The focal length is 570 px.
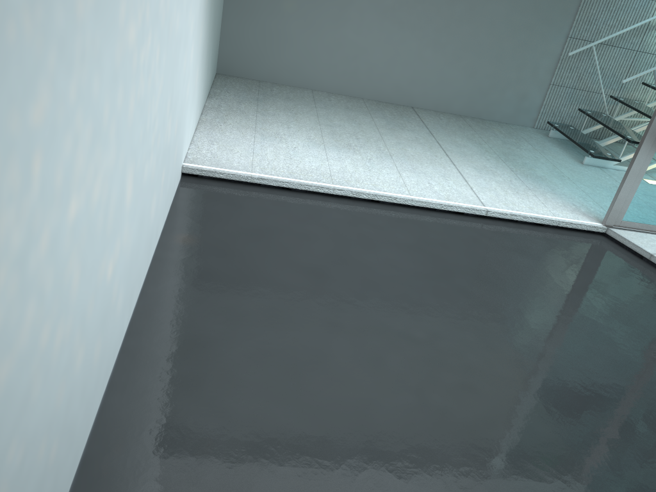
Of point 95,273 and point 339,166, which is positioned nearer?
point 95,273

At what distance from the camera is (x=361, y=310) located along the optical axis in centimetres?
221

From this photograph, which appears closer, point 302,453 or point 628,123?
point 302,453

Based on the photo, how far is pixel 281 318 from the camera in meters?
2.07

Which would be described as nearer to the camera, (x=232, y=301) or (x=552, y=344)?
(x=232, y=301)

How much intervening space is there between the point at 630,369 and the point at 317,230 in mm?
1438

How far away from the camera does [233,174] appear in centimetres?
297

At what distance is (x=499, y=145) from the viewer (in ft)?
14.5

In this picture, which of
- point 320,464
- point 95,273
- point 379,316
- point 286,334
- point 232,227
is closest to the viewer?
point 95,273

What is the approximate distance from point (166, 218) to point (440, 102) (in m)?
3.14

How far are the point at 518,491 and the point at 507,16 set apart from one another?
4.06 meters

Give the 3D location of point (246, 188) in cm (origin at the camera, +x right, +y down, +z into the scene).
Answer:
(-43, -20, 298)

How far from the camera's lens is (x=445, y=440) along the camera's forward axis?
1.70 metres

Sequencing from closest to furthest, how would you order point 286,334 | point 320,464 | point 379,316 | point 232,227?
point 320,464 < point 286,334 < point 379,316 < point 232,227

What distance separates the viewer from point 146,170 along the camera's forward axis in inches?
72.2

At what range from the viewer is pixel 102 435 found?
149 cm

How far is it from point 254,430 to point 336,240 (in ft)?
3.99

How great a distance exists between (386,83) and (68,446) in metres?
4.10

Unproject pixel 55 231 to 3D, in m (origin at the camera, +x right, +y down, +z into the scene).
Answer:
(-0.47, 0.01, 0.97)

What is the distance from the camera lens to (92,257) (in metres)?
1.26

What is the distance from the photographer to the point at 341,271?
243 centimetres

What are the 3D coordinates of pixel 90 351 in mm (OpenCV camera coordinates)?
(-573, 302, 1371)

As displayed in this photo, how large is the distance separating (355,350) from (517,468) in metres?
0.63
